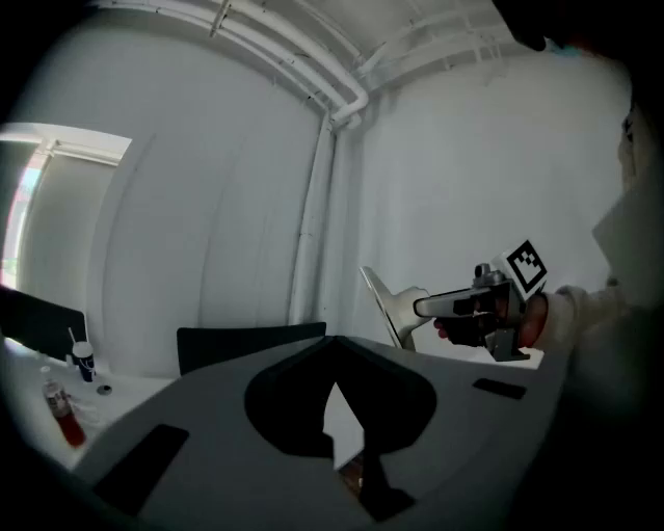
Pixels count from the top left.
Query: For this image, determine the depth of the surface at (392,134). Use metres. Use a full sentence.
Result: The surface at (392,134) lies at roughly 1.100 m from the camera.
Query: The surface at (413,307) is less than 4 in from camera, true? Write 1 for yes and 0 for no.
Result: 0
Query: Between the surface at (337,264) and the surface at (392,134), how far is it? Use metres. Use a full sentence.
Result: Taking depth into account, the surface at (392,134) and the surface at (337,264) are 1.265 m apart.
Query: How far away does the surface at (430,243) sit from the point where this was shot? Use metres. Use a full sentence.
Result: The surface at (430,243) sits 0.852 m from the camera.
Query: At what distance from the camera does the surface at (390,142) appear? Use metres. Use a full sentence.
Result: The surface at (390,142) is at a depth of 1.110 m.
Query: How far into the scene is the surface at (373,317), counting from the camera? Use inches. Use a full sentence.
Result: The range from the camera to the surface at (373,317) is 41.9 in.
